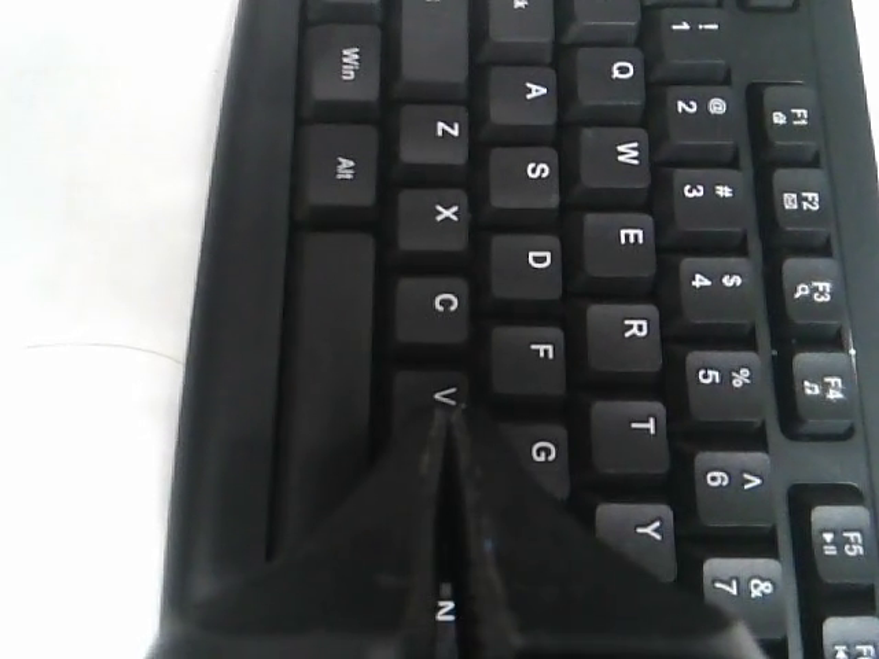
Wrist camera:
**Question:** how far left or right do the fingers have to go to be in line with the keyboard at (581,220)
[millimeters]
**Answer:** For the keyboard at (581,220): 28 mm right.

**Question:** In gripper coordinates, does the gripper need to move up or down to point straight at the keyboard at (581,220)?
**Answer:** Shift up.

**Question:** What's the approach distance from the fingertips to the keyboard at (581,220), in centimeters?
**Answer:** I'd say 3.2 cm.

